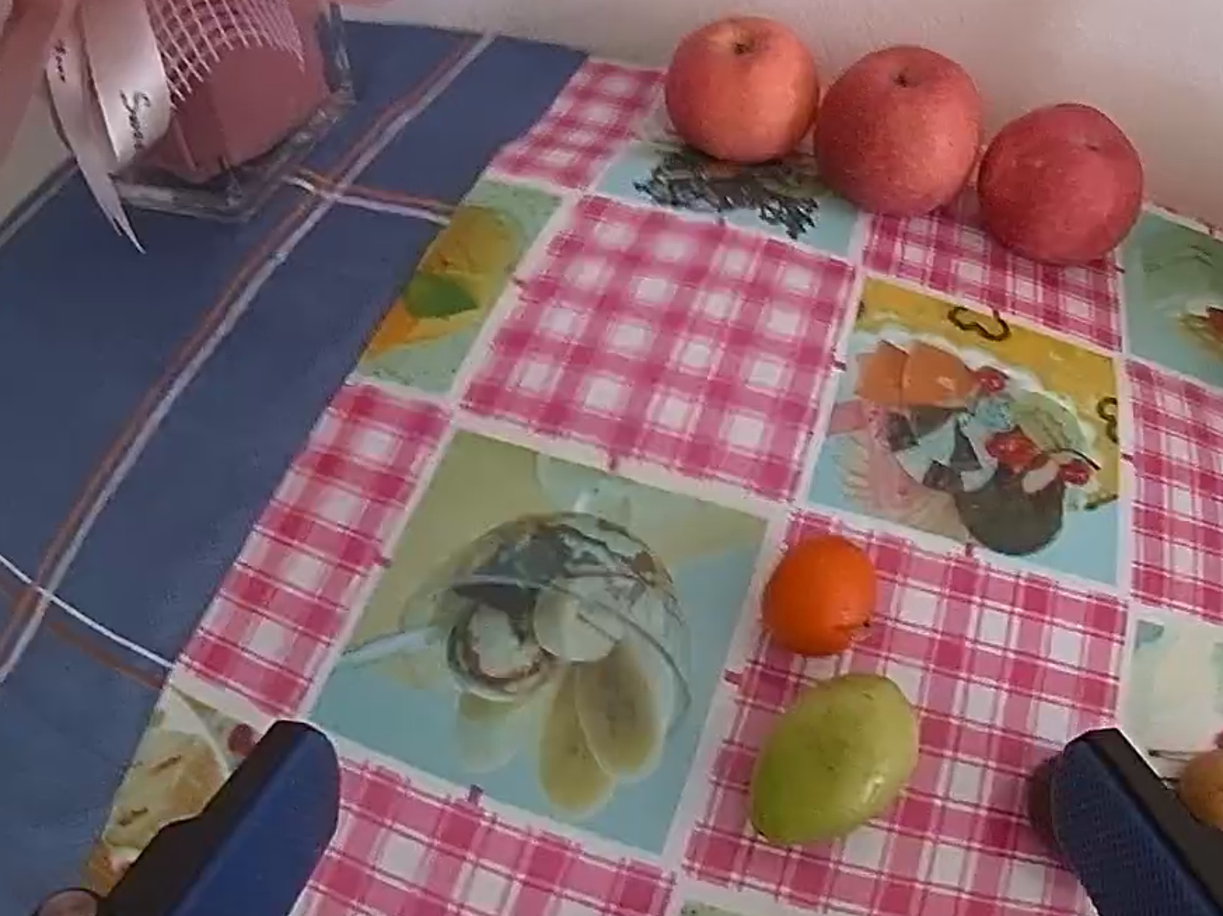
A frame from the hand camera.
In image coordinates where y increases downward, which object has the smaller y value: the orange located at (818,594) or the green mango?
the orange
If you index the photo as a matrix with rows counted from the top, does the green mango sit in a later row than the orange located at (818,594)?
yes
